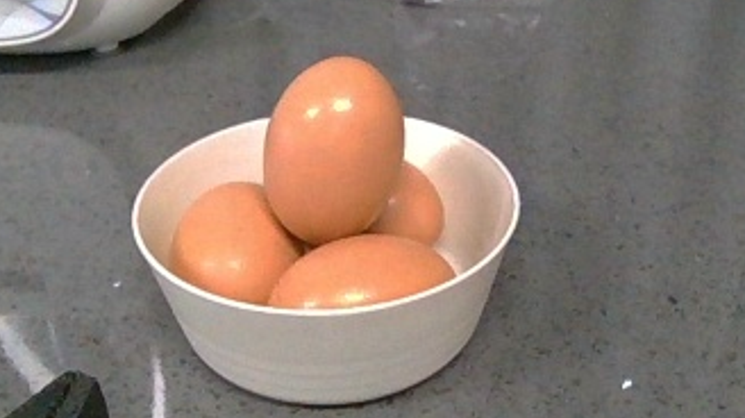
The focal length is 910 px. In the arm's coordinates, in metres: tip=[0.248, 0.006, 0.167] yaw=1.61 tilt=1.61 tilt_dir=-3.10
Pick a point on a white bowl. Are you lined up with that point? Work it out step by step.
White bowl: at (298, 355)
Going straight down, the gripper lands: below the picture
Error right in the picture ≈ -0.033 m
Error up in the picture ≈ 0.117 m
Picture right, in the arm's axes = (cos(yaw), sin(yaw)) = (cos(1.61), sin(1.61)) = (-0.039, 0.999)
Picture up, in the arm's axes = (-sin(yaw), cos(yaw)) = (-0.999, -0.039)
Move = error right × picture right + error up × picture up = -0.033 × (-0.039, 0.999) + 0.117 × (-0.999, -0.039) = (-0.116, -0.038) m
New position = tip + move = (0.248, 0.006) + (-0.116, -0.038) = (0.132, -0.032) m
Distance to move = √((-0.116)² + (-0.038)²) = 0.122 m
Lined up (within 0.02 m)? 0.122 ≥ 0.02, so no
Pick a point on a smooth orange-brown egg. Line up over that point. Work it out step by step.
Smooth orange-brown egg: at (332, 132)
Going straight down, the gripper lands: below the picture
Error right in the picture ≈ -0.024 m
Error up in the picture ≈ 0.158 m
Picture right, in the arm's axes = (cos(yaw), sin(yaw)) = (cos(1.61), sin(1.61)) = (-0.039, 0.999)
Picture up, in the arm's axes = (-sin(yaw), cos(yaw)) = (-0.999, -0.039)
Move = error right × picture right + error up × picture up = -0.024 × (-0.039, 0.999) + 0.158 × (-0.999, -0.039) = (-0.157, -0.030) m
New position = tip + move = (0.248, 0.006) + (-0.157, -0.030) = (0.091, -0.024) m
Distance to move = √((-0.157)² + (-0.030)²) = 0.160 m
Lined up already (within 0.02 m)? 0.160 ≥ 0.02, so no
